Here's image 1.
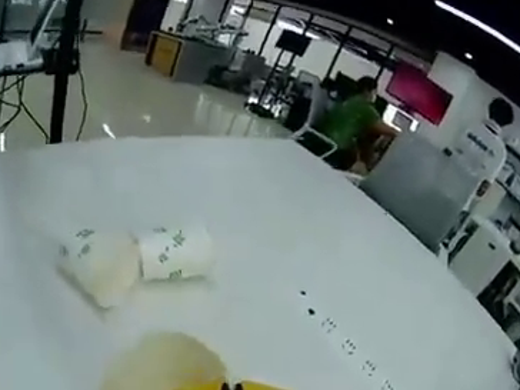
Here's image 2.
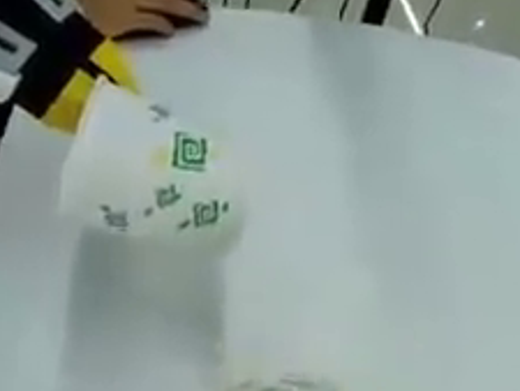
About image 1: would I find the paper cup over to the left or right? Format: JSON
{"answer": "left"}
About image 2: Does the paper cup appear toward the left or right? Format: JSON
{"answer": "left"}
